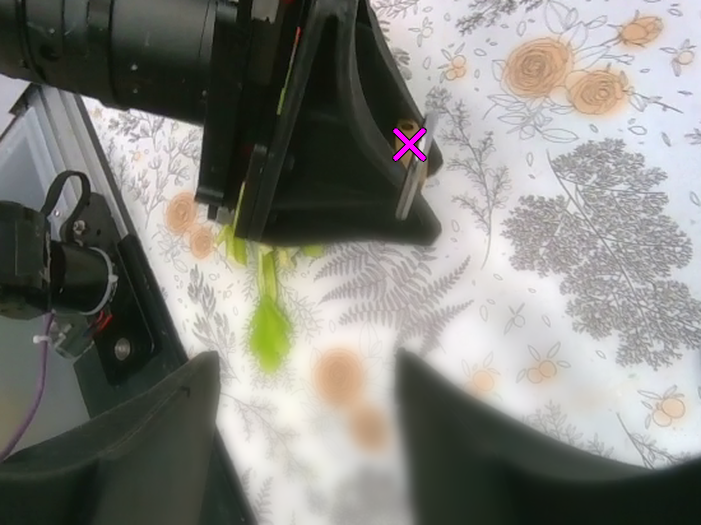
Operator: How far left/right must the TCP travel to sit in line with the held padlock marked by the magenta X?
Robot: Right: 4.3 centimeters.
